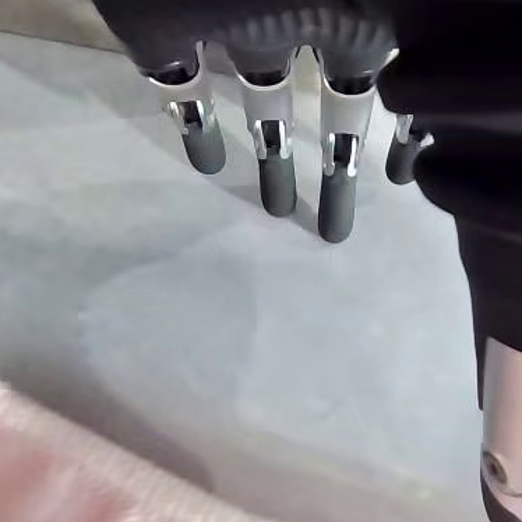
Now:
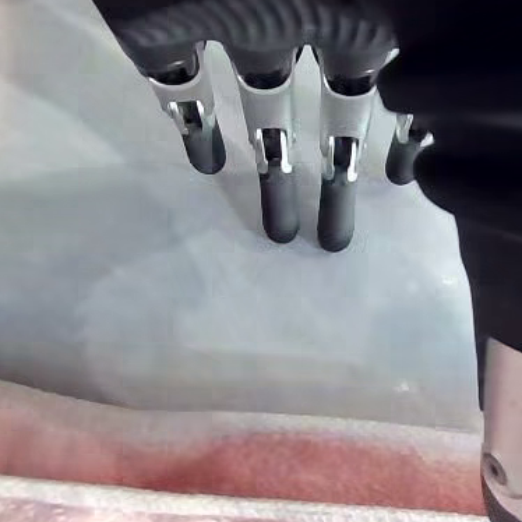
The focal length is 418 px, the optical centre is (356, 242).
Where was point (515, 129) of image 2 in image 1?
on the gripper
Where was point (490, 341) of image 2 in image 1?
on the gripper
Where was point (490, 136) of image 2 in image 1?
on the gripper
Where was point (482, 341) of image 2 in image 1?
on the gripper
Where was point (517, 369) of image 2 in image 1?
on the gripper
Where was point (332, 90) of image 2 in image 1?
on the gripper
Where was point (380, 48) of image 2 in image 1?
on the gripper
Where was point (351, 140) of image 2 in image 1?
on the gripper
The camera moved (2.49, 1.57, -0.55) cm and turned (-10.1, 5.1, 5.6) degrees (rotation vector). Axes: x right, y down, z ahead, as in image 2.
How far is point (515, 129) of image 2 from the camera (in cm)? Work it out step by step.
Same point in image 1: it moves with the camera, so can't triangulate
Depth: about 4.9 cm
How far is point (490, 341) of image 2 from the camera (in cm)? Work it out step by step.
Same point in image 1: it moves with the camera, so can't triangulate
Depth: about 6.8 cm
